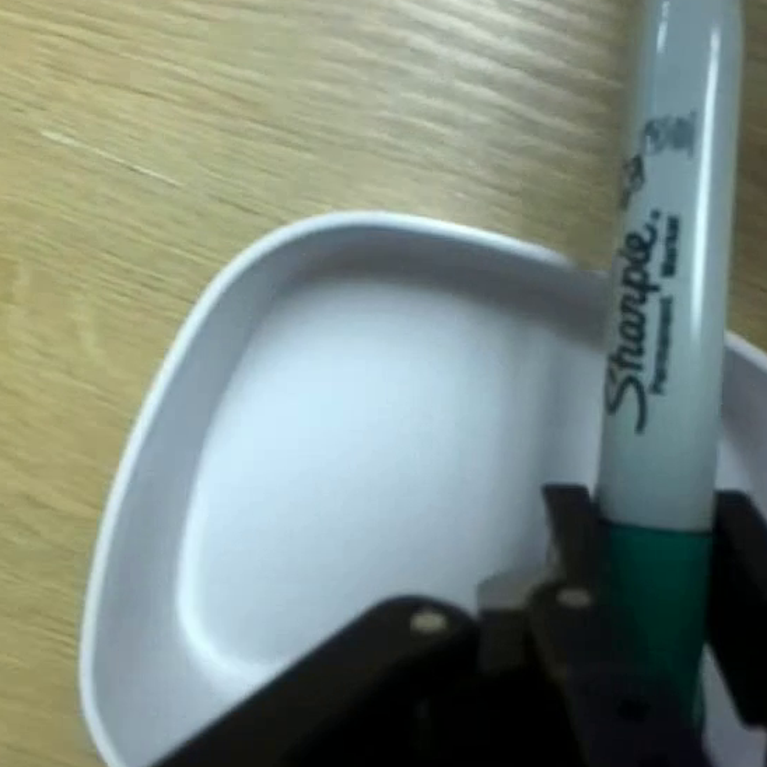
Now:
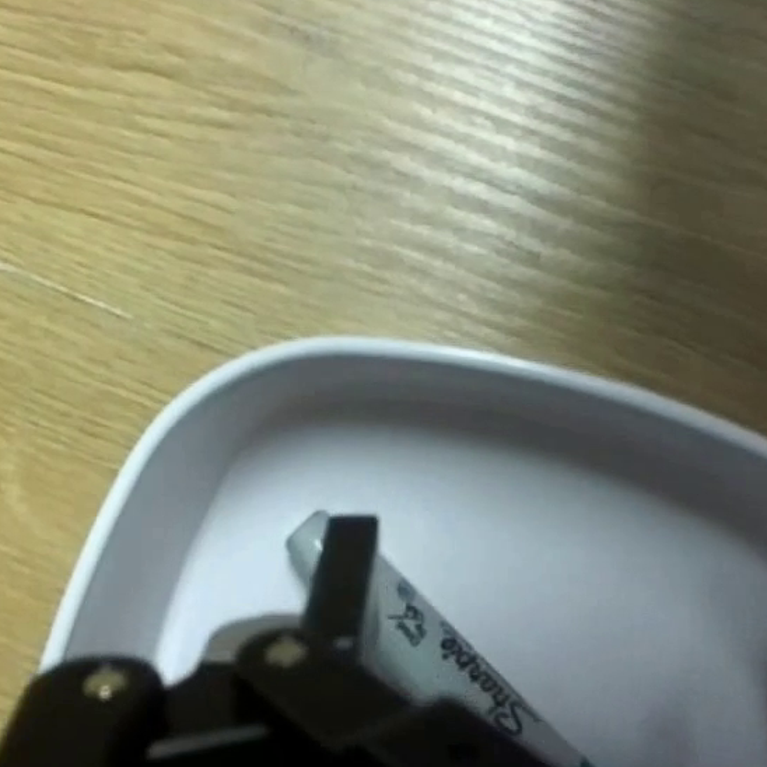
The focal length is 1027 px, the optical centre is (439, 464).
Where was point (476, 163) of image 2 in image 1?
[481, 39]
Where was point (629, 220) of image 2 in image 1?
[614, 89]
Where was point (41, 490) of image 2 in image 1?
[112, 337]
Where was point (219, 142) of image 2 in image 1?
[250, 22]
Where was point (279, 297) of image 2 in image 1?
[309, 164]
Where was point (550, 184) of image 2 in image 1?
[547, 57]
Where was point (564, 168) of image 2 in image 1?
[559, 42]
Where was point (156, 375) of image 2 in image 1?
[205, 236]
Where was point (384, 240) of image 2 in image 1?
[399, 111]
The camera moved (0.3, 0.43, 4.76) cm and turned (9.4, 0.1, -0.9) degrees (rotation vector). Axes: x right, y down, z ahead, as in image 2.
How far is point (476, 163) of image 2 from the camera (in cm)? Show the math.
In image 1: (481, 39)
Lens distortion: small
Without the rotation = (481, 39) rotated by (-9.4, -0.1, 0.9) degrees = (482, 226)
Shift in y = 226 - 163 = 63 px
Pixels from centre = 226 - 464 = -238 px
Depth = (focal length * move down - pixels from centre * move ahead) / shift = (1027 * 0.43 - (-238) * 4.76) / 63 = (441.61 - (-1132.88)) / 63 = 1574.49 / 63 = 25.0 cm
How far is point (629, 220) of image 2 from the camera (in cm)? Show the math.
In image 1: (614, 89)
Lens distortion: small
Without the rotation = (614, 89) rotated by (-9.4, -0.1, 0.9) degrees = (609, 273)
Shift in y = 273 - 220 = 53 px
Pixels from centre = 273 - 464 = -191 px
Depth = (focal length * move down - pixels from centre * move ahead) / shift = (1027 * 0.43 - (-191) * 4.76) / 53 = (441.61 - (-909.16)) / 53 = 1350.77 / 53 = 25.5 cm
